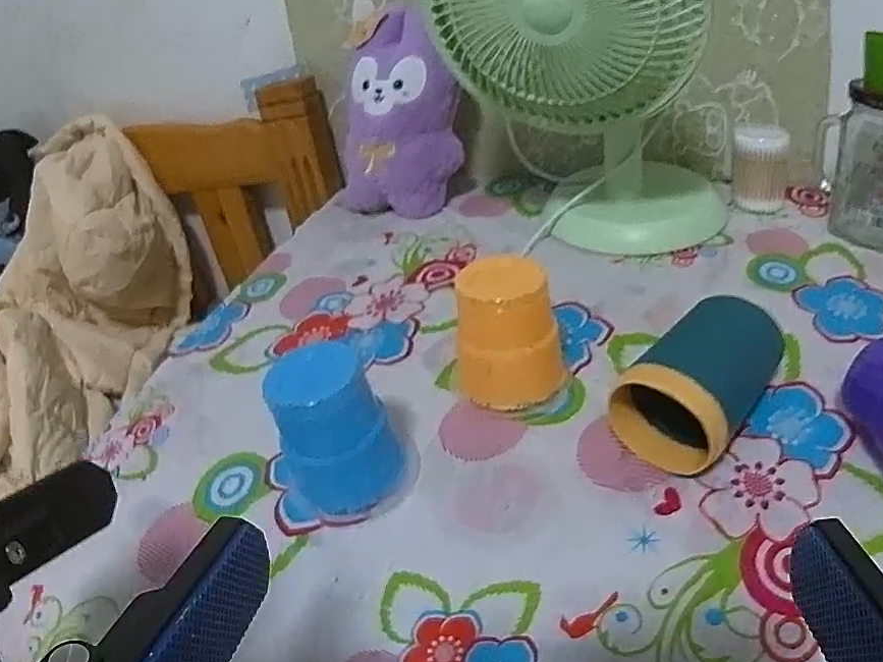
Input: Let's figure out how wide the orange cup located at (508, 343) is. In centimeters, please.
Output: 5.8
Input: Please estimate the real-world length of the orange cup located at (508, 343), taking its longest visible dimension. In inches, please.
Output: 3.6
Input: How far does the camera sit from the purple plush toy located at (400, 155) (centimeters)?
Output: 59.8
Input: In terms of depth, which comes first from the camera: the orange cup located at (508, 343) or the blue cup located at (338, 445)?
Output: blue cup
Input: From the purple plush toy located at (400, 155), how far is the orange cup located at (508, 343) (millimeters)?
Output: 330
